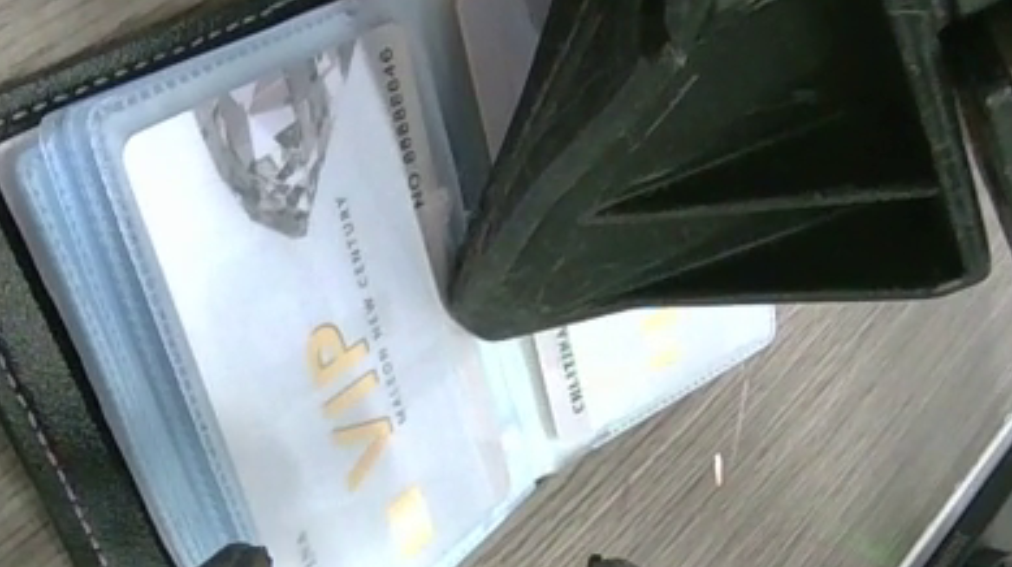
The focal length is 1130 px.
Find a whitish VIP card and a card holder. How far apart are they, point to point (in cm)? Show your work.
Whitish VIP card: pixel (284, 175), depth ~ 15.5 cm
Card holder: pixel (186, 209), depth ~ 14.5 cm
Offset in the image plane ~ 1.3 cm
Depth offset = 15.5 - 14.5 = 1.0 cm
Distance = sqrt(offset in the image plane**2 + depth offset**2) = sqrt(1.3**2 + 1.0**2) = 1.6 cm
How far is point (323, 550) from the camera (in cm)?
17.2
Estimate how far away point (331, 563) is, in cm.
17.4
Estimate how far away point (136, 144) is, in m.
0.139
